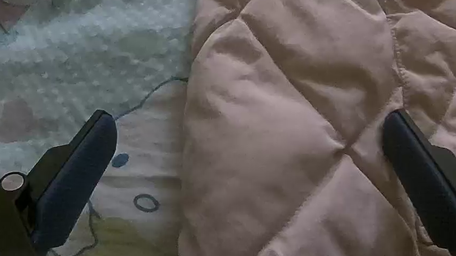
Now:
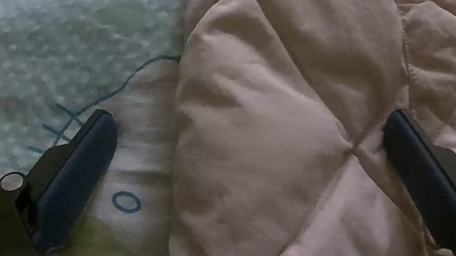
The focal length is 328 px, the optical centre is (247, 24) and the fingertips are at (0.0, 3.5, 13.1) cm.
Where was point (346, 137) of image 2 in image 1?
[337, 138]
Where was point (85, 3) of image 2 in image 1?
[107, 34]
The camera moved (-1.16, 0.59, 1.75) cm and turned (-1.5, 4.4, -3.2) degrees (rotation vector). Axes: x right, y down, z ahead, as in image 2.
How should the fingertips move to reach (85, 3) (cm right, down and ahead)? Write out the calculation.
Match in image 1: (107, 34)
Lens distortion: too large to triangulate
Estimated depth: about 14.0 cm
Right of the camera: about -7.6 cm
Down from the camera: about -1.0 cm
From the fingertips = (right, down, depth) - fingertips = (-7.6, -1.0, 14.0) - (0.0, 3.5, 13.1) = (-7.6, -4.5, 0.9) cm
If I closed now, would that point be between the fingertips? no
